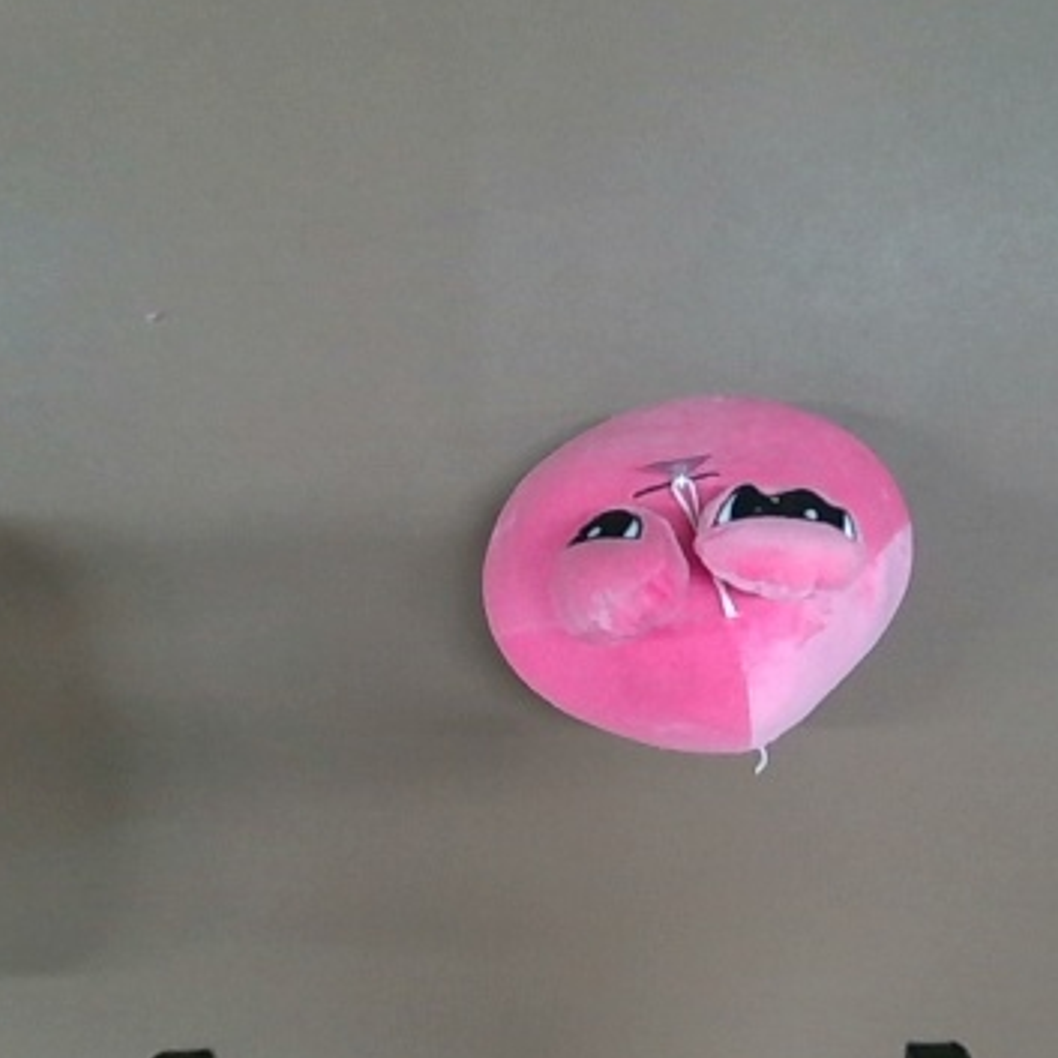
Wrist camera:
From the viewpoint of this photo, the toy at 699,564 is 0.425 metres away.
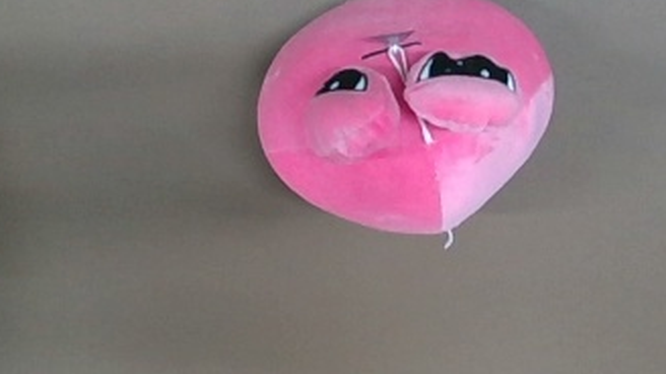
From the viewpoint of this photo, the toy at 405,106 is 0.419 metres away.
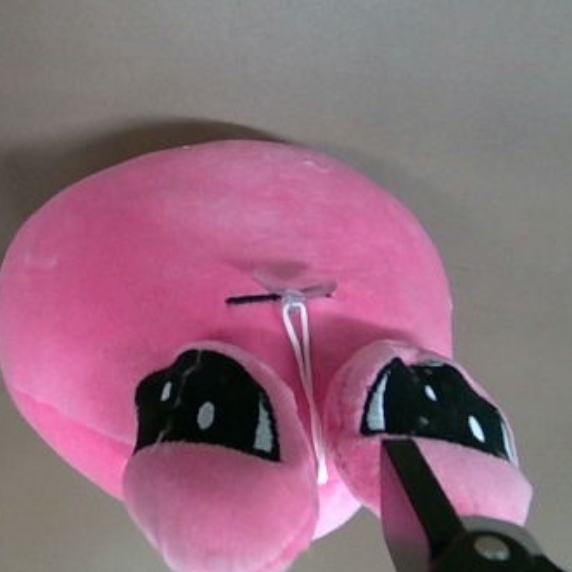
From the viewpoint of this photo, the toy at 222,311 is 0.204 metres away.
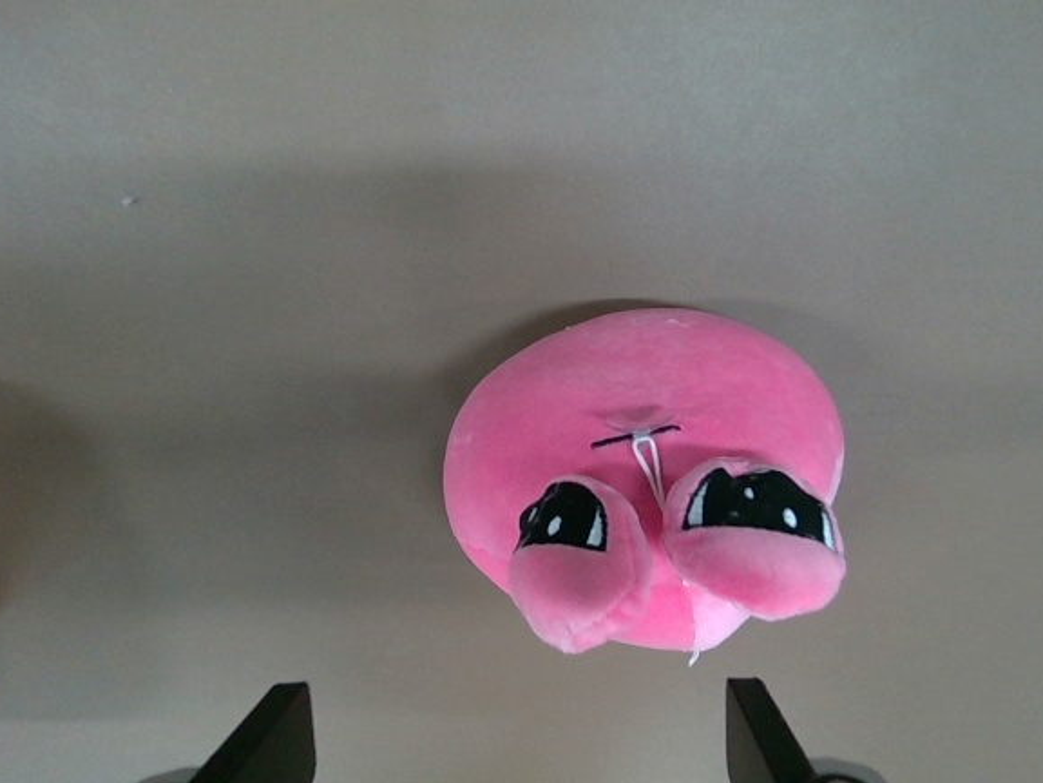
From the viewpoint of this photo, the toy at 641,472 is 0.258 metres away.
